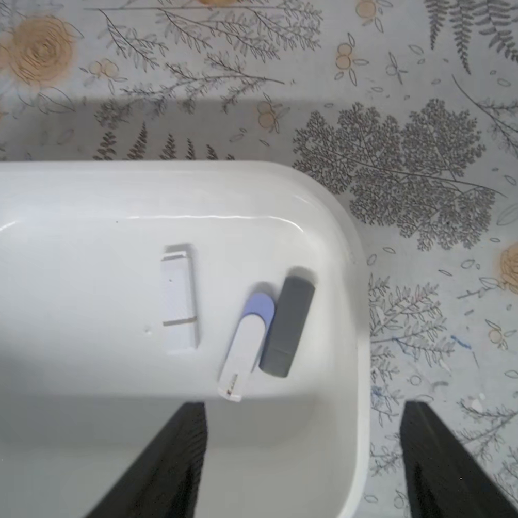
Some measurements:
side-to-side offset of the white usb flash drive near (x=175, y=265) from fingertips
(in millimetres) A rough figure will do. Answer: left 78
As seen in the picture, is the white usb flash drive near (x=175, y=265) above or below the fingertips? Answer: above
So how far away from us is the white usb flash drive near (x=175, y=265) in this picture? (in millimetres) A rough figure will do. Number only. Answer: 207
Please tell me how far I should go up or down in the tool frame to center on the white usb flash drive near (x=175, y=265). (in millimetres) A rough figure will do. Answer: down 26
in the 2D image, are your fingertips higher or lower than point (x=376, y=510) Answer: higher
